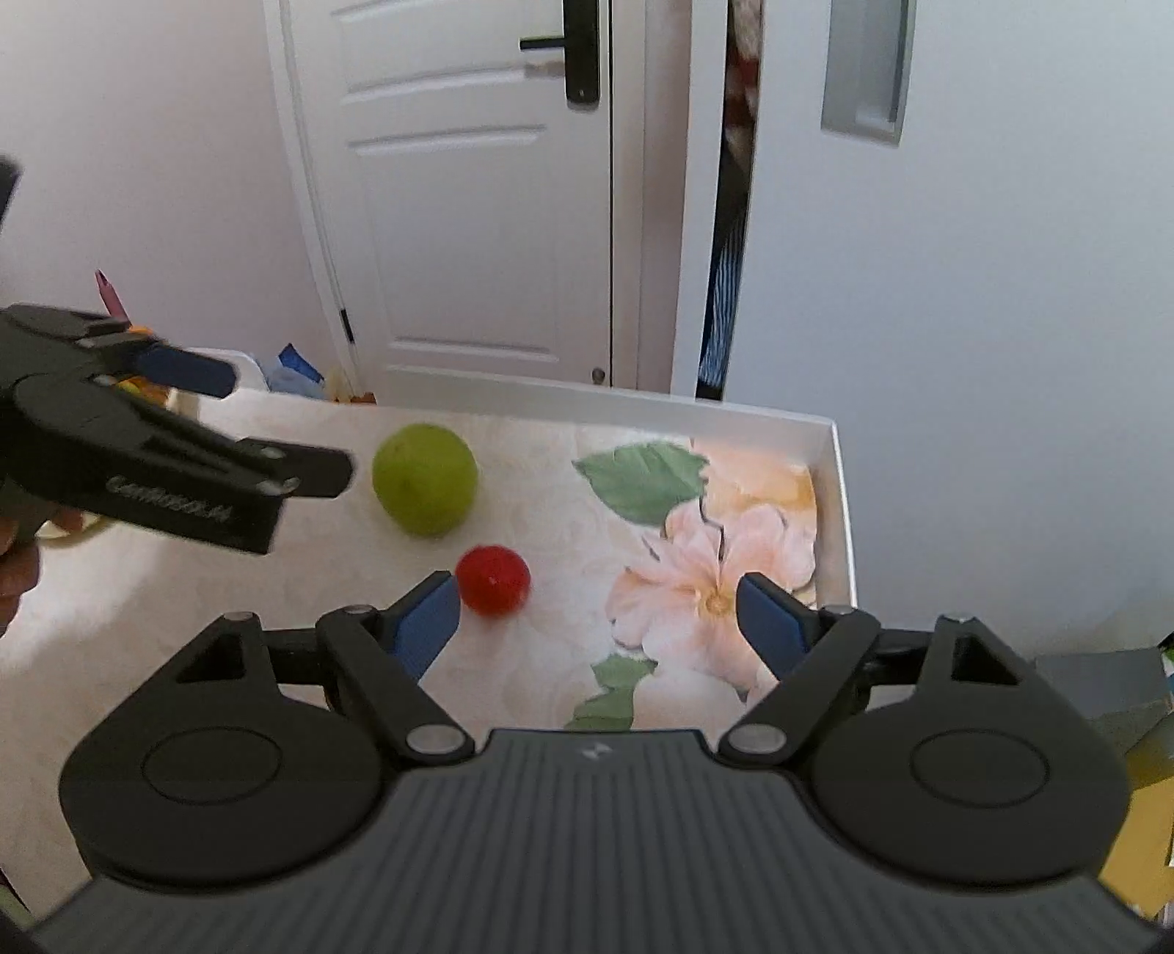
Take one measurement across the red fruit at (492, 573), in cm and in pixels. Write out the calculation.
Actual span: about 3.3 cm
Edges: (491, 545), (495, 621)
Span in the image = sqrt((495 - 491)^2 + (621 - 545)^2) = 76 px
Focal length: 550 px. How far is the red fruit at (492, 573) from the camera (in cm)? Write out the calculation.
Depth = focal length * actual span / span in the image = 550 * 3.3 / 76 = 23.9 cm
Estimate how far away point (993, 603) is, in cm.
45.9
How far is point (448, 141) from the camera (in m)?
1.01
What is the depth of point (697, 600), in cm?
23.5
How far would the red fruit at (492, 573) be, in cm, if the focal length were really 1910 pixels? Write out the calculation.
Depth = focal length * actual span / span in the image = 1910 * 3.3 / 76 = 82.9 cm
